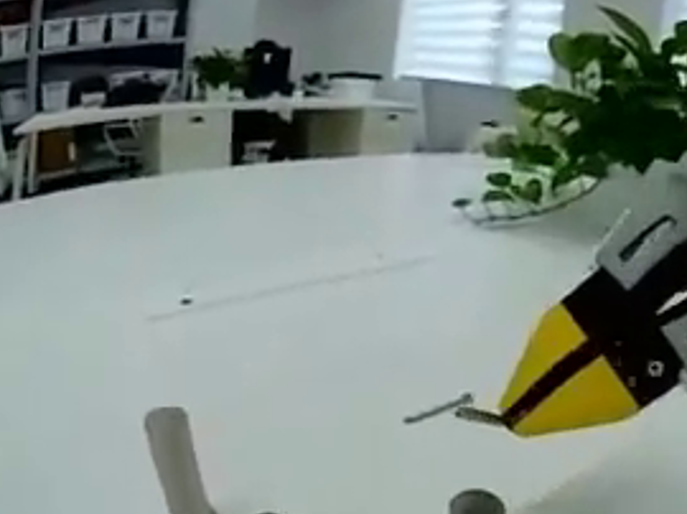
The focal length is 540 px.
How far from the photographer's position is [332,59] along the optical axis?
537.8 centimetres

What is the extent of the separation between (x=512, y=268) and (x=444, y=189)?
0.390 m

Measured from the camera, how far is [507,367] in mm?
370

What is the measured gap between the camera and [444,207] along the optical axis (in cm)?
80.4

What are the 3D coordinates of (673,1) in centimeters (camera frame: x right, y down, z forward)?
(153.7, -137.8, 212.8)

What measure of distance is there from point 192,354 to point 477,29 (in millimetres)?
3743

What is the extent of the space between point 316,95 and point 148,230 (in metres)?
3.414

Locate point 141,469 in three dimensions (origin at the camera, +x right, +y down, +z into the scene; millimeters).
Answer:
(-117, 109, 265)

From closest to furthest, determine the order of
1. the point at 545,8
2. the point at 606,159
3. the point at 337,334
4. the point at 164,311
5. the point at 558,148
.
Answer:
the point at 337,334 < the point at 164,311 < the point at 606,159 < the point at 558,148 < the point at 545,8

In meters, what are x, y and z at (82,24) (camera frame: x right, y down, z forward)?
(-2.571, -2.205, 4.313)

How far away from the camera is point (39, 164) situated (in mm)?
4081

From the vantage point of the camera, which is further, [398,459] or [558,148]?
[558,148]

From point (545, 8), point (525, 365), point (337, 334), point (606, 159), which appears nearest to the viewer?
point (525, 365)

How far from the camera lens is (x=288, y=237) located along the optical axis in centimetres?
63.5

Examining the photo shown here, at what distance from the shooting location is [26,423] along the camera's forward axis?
0.964 ft

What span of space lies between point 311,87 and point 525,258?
369.3 cm

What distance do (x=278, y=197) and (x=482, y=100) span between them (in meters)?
1.177

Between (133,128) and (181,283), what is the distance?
4.006 metres

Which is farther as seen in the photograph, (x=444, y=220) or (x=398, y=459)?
(x=444, y=220)

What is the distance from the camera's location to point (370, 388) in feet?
1.132

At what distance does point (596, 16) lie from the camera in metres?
2.553

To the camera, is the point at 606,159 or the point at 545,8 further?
the point at 545,8

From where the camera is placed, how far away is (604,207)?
2.536 feet
